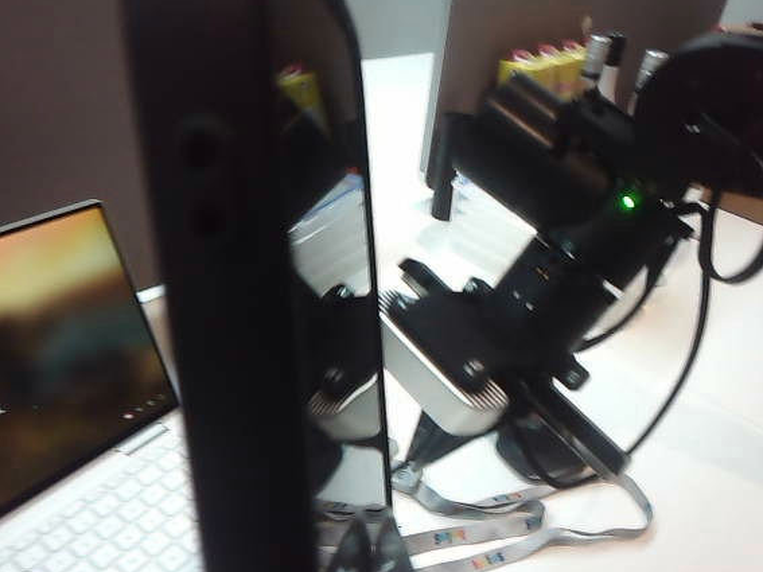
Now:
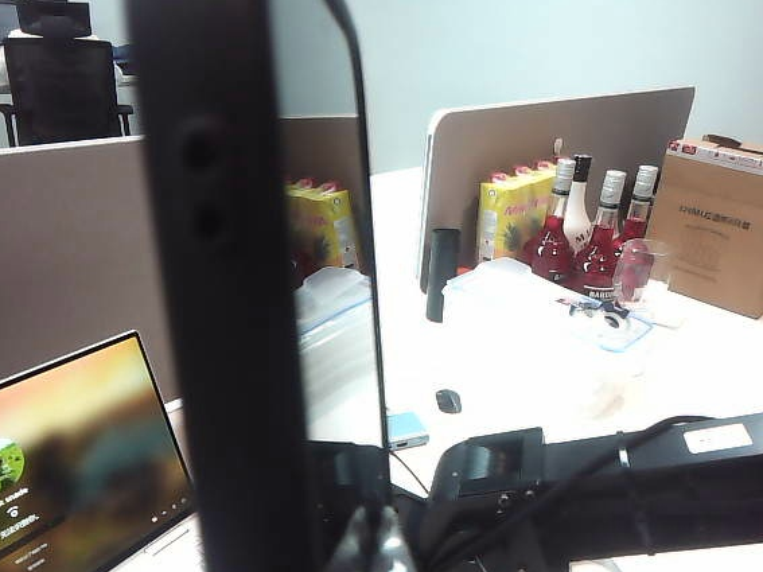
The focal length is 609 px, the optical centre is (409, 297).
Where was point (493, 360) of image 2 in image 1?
[505, 260]
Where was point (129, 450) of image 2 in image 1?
[96, 338]
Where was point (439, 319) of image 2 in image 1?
[446, 217]
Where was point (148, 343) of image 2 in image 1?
[116, 221]
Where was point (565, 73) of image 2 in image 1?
out of view
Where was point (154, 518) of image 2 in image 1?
[127, 415]
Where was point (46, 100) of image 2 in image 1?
out of view
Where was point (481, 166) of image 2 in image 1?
[501, 40]
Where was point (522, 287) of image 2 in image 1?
hidden
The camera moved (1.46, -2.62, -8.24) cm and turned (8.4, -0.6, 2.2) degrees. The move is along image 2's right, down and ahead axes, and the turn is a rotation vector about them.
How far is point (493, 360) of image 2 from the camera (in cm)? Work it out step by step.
Match in image 1: (505, 260)
Lens distortion: small
Corrected for the turn = (505, 260) rotated by (-8.4, 0.6, -2.2) degrees = (512, 346)
Disparity in x = 512 - 493 = 19 px
Pixels from centre = 512 - 409 = 103 px
Depth = (focal length · move right - pixels from centre · move ahead) / disparity = (609 · 1.46 - 103 · (-8.24)) / 19 = (889.14 - (-848.72)) / 19 = 1737.86 / 19 = 91.5 cm
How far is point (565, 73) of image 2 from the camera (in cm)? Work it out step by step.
Match in image 1: out of view, so can't triangulate
Depth ≈ 222.7 cm
